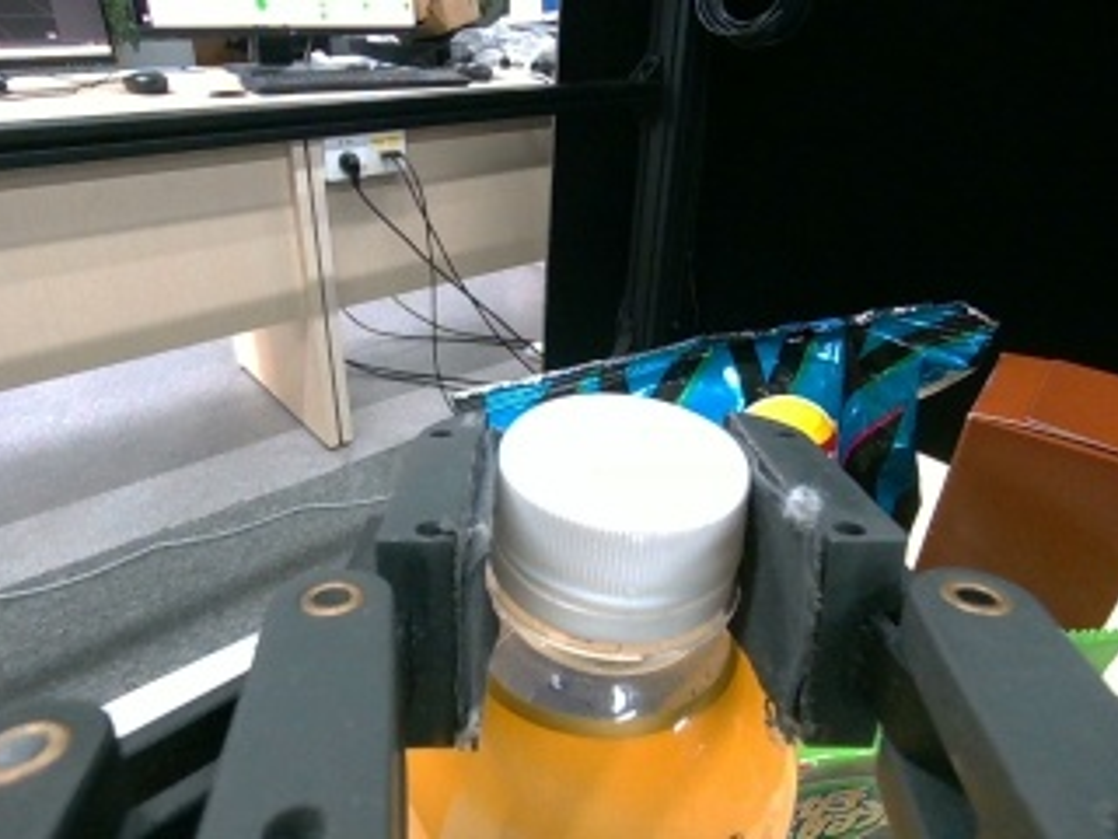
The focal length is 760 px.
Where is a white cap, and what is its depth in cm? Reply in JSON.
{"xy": [623, 473], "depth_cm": 8.7}
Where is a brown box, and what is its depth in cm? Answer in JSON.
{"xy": [1060, 487], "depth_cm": 19.8}
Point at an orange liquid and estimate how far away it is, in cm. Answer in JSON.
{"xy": [697, 777], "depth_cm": 8.7}
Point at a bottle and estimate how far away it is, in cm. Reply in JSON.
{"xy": [634, 746], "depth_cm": 8.7}
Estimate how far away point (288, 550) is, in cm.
140.2
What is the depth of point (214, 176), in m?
1.28
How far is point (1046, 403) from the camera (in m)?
0.21
